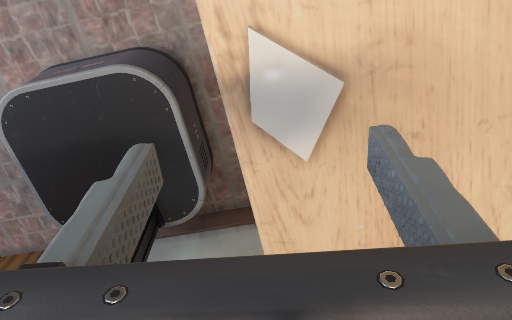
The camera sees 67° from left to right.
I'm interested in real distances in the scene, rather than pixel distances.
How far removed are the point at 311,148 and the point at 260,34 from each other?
0.084 metres

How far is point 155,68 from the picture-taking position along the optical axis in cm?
94.2

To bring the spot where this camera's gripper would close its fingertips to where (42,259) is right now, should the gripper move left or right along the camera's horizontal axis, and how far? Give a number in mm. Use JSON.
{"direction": "left", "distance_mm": 59}

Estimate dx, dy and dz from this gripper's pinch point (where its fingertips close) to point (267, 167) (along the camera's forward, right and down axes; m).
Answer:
(0.118, 0.006, 0.008)

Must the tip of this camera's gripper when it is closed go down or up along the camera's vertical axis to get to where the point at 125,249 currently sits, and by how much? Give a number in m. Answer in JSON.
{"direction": "down", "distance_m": 0.031}

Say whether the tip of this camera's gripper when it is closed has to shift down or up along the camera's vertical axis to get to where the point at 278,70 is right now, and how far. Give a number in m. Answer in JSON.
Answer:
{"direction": "up", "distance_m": 0.054}

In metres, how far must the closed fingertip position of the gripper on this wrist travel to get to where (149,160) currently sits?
0.046

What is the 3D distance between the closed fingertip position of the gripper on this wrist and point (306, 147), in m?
0.106

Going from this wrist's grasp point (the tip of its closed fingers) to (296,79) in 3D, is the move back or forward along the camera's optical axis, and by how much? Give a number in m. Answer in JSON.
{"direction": "forward", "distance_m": 0.077}

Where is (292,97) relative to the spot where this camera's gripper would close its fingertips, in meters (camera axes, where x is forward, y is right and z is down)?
(0.083, 0.021, -0.038)

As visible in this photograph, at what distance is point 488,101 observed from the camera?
25.4 cm

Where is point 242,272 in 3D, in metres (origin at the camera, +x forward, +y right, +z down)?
(0.073, -0.003, 0.022)

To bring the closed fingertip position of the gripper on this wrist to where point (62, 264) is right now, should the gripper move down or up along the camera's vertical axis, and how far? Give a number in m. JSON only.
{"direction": "down", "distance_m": 0.028}

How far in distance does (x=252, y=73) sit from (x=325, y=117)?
0.056m

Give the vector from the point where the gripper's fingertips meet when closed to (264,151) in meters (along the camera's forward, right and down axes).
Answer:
(0.112, 0.004, -0.004)

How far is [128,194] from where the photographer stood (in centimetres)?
13.0

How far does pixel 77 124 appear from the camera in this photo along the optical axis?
959mm

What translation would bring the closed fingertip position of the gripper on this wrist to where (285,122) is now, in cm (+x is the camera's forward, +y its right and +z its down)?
(9.2, 1.7, -2.3)

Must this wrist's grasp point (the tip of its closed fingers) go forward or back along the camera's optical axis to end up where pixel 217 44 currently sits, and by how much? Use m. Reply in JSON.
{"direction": "forward", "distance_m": 0.076}

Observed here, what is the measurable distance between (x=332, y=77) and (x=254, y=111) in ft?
0.178
